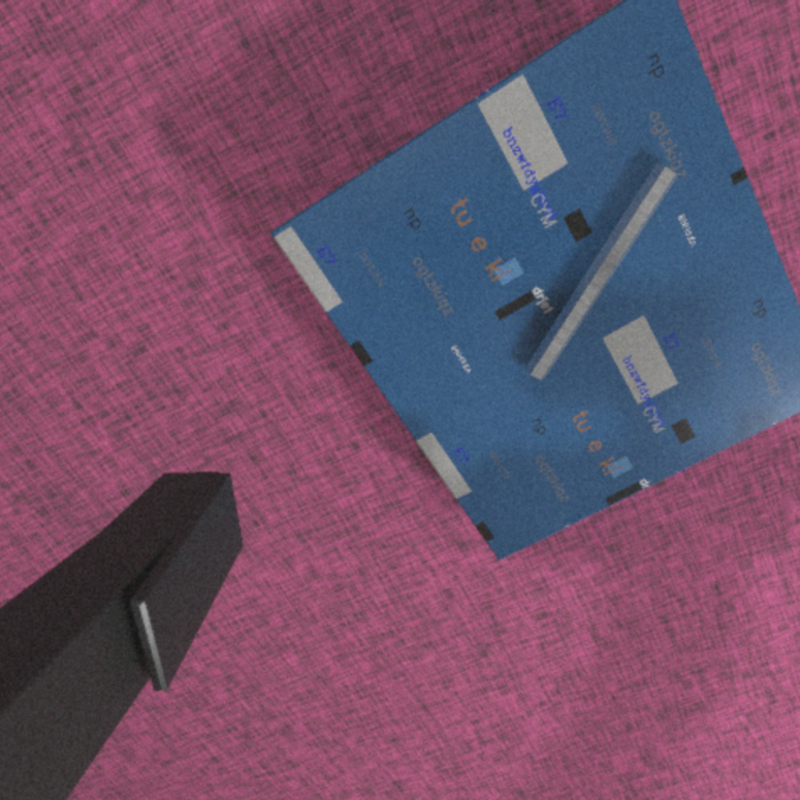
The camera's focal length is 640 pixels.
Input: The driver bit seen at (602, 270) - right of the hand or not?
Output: Yes
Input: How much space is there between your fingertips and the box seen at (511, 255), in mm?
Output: About 121 mm
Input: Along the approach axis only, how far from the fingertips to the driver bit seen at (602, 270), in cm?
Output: About 11.2 cm
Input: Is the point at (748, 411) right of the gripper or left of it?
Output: Right
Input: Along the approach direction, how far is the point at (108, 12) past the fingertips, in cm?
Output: About 16.6 cm
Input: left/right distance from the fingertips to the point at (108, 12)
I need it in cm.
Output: Left: 14.0 cm
